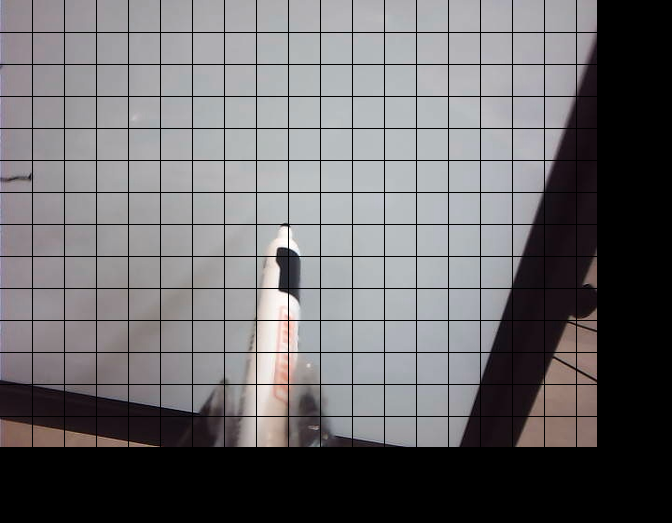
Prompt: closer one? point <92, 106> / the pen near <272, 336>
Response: the pen near <272, 336>

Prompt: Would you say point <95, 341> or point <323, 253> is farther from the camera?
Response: point <95, 341>

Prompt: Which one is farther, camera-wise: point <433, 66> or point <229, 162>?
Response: point <229, 162>

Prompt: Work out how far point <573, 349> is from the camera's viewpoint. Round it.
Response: around 152 cm

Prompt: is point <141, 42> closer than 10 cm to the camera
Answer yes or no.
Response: no

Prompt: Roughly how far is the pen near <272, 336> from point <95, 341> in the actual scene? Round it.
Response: around 31 cm

